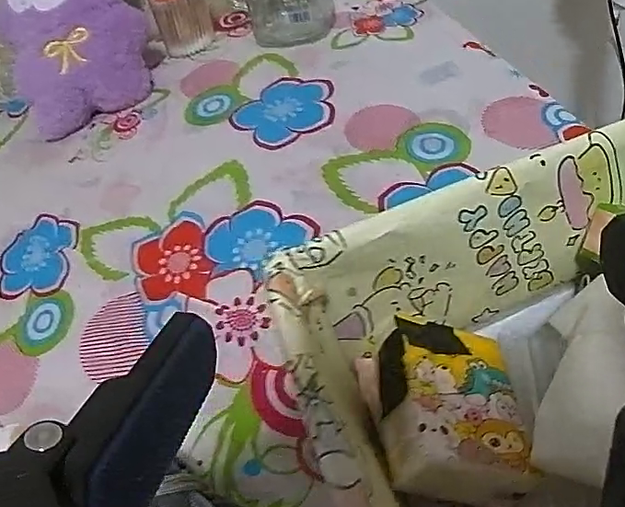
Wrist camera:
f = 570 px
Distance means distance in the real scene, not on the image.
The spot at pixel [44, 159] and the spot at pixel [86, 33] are 116 millimetres apart.
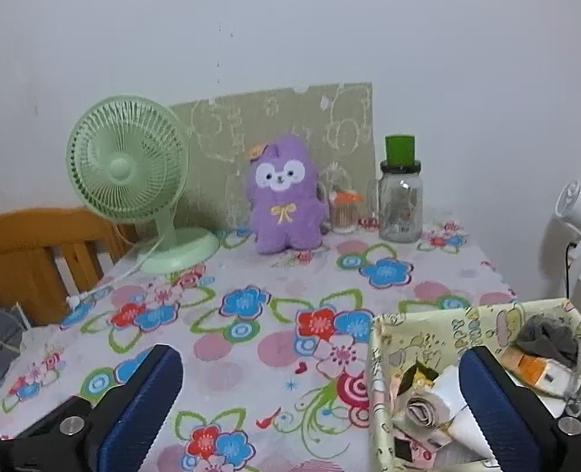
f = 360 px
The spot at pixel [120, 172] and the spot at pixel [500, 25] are 777 millimetres apart.
